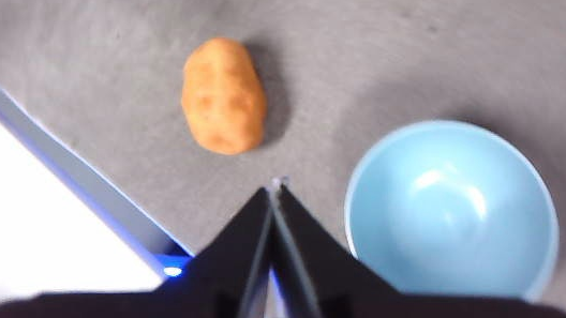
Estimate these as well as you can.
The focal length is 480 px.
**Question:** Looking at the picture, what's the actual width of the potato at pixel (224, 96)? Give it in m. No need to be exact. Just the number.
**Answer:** 0.07

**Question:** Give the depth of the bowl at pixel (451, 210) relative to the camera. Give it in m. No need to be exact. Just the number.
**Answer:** 0.34

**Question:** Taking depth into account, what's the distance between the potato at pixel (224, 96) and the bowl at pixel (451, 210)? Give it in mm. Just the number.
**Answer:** 183

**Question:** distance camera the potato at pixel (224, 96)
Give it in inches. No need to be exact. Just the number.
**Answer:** 14

